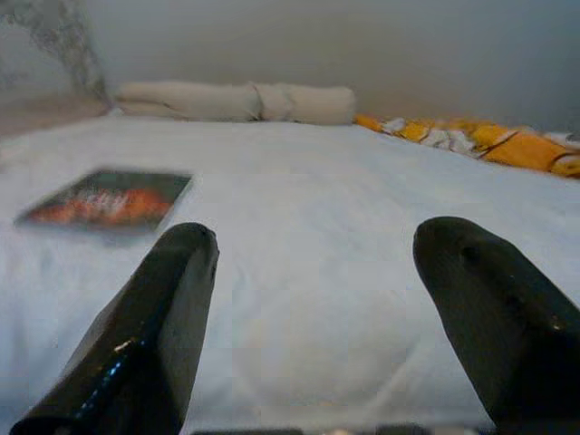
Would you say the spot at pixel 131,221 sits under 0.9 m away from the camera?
yep

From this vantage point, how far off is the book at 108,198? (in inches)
approx. 18.2 in

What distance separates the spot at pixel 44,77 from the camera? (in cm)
approx. 105.6 cm

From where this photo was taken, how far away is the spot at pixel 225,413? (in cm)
approx. 25.6 cm

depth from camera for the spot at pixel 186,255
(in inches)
approx. 3.1 in

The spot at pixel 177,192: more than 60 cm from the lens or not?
nope

